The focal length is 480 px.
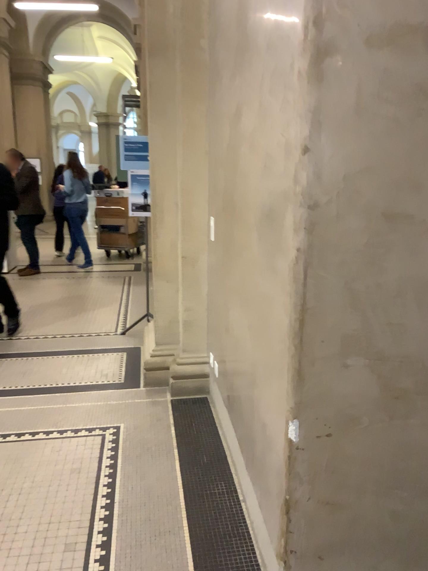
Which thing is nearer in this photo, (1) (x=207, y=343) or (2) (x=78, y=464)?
(2) (x=78, y=464)

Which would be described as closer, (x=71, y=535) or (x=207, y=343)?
(x=71, y=535)

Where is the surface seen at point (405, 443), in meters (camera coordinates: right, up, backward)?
(0.58, -0.48, -1.45)

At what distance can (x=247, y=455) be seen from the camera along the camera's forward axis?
2.06 m

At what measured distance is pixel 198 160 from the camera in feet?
9.94

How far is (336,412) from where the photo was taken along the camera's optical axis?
1.45 meters

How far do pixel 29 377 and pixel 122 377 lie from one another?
2.31 ft

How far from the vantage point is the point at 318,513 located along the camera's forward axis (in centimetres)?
153

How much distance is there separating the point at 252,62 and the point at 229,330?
1.23 metres

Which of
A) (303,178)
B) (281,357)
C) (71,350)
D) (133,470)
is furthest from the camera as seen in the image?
(71,350)

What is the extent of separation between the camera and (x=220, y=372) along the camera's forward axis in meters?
2.72

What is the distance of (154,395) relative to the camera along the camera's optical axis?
330 centimetres

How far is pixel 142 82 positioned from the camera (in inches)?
122

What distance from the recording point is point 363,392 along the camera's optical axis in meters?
1.42

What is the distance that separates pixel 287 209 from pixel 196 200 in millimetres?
1762

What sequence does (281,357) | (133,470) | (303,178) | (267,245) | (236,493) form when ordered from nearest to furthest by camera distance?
(303,178) < (281,357) < (267,245) < (236,493) < (133,470)

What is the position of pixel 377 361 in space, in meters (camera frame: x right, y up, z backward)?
(0.47, -0.23, -1.40)

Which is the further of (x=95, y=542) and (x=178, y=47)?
(x=178, y=47)

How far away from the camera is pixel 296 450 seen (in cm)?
149

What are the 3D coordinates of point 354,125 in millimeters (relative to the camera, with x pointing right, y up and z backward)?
(367, 418, -1258)

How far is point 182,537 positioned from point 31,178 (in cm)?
351

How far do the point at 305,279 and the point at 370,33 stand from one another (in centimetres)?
65

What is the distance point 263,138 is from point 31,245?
3.74 meters
